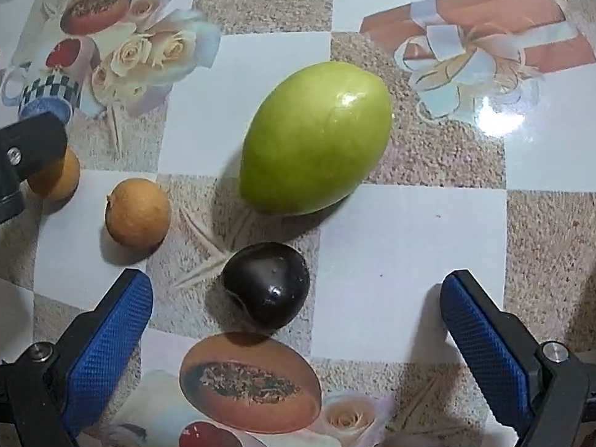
The width across the green mango located at (316, 139) works out to four centimetres.
A straight line from the green mango located at (316, 139) to the dark plum located at (266, 294) would be five centimetres long.
In this image, the depth of the green mango located at (316, 139) is roughly ten centimetres.
The z-distance from the camera to the dark plum located at (266, 294) is eleven centimetres.
